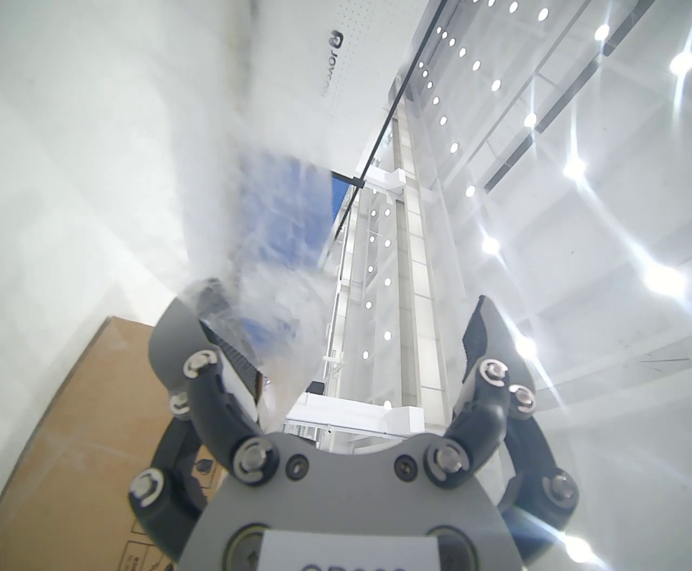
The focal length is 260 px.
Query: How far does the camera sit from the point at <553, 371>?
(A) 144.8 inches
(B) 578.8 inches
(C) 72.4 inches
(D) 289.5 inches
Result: A
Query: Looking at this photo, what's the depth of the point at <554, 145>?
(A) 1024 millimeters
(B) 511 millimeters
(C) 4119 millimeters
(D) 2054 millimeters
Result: C
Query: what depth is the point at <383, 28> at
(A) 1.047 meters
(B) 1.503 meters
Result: B
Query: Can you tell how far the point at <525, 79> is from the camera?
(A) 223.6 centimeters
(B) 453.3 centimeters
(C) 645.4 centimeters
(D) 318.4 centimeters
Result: B
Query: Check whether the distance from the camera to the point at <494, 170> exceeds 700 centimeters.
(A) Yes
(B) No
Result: B
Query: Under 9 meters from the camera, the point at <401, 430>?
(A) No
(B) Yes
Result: B
